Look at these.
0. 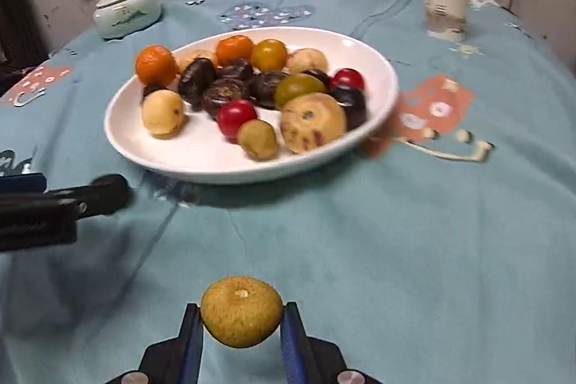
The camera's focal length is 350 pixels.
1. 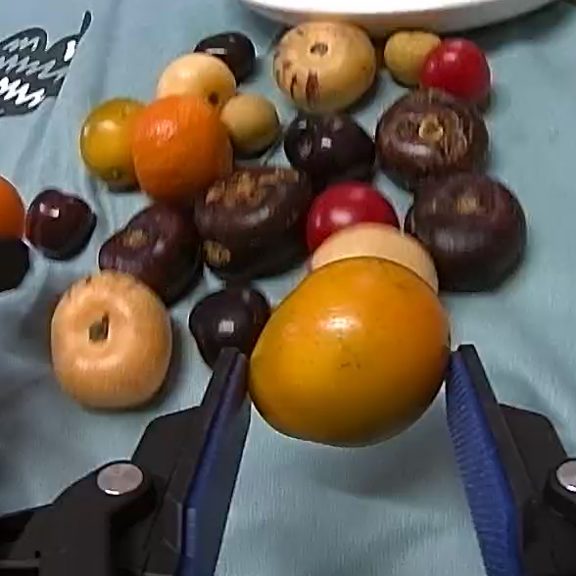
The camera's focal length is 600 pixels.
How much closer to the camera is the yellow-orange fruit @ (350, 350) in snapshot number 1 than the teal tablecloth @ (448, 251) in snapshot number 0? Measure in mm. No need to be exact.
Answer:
71 mm
